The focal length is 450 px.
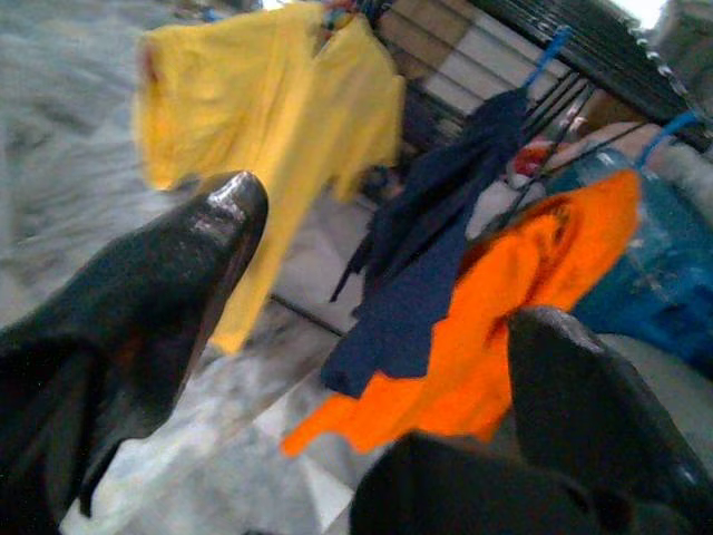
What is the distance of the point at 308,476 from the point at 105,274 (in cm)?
88.4

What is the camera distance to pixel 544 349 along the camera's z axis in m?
0.09

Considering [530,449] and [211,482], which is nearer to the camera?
[530,449]

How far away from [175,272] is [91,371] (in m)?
0.02

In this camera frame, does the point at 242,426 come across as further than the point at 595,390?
Yes

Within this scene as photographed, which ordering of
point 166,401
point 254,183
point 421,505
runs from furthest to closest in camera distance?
point 254,183 > point 166,401 > point 421,505

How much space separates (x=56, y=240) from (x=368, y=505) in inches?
40.77

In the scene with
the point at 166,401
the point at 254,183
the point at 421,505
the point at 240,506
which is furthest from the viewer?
the point at 240,506

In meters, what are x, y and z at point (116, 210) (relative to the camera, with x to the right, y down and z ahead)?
(-0.529, -0.113, 0.987)

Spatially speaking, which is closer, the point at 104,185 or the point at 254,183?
the point at 254,183

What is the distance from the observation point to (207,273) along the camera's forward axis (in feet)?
0.22

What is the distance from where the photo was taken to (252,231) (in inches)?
3.24

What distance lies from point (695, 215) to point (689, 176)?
0.14m

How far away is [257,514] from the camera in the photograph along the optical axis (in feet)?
2.54

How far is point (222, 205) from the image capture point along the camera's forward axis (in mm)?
79

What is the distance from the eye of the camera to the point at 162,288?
6.3 cm

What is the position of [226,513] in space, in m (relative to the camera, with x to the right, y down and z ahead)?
(-0.221, 0.425, 0.757)

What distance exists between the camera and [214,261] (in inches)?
2.74

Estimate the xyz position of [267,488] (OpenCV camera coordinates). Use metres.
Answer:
(-0.162, 0.411, 0.812)

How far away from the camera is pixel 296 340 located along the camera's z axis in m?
0.94

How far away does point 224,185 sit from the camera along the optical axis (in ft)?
0.28

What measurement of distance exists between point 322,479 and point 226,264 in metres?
0.88
